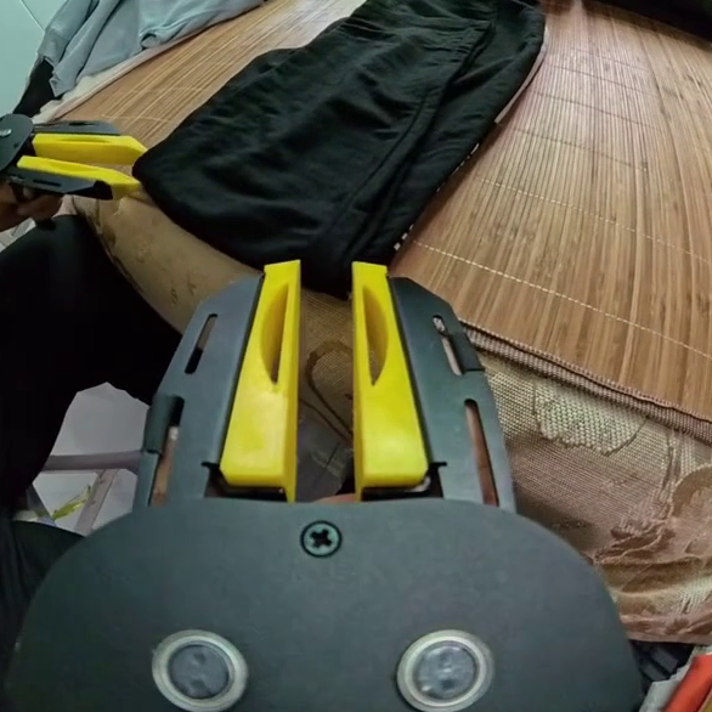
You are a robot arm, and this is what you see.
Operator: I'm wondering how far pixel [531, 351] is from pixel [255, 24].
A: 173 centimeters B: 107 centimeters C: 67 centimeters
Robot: C
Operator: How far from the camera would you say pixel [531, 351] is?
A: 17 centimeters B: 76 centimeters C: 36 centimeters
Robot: A
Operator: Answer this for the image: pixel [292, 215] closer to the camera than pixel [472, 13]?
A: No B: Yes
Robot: B
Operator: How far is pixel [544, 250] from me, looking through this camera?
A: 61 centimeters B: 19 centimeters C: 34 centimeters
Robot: B
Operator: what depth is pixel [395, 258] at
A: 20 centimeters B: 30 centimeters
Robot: A
